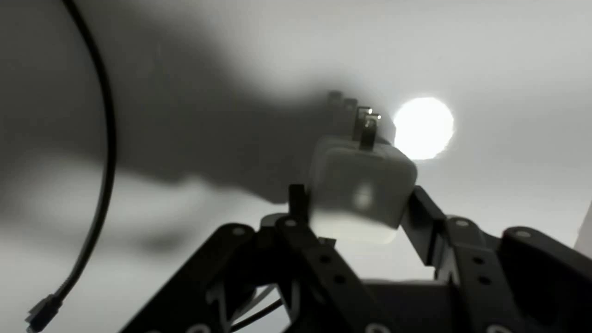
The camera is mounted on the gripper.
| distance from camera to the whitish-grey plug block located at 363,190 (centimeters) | 15 |
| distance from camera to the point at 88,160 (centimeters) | 16 |
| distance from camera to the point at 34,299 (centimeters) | 19 |
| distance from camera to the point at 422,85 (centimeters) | 17 |
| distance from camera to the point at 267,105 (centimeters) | 16 |
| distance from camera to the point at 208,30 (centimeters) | 15 |
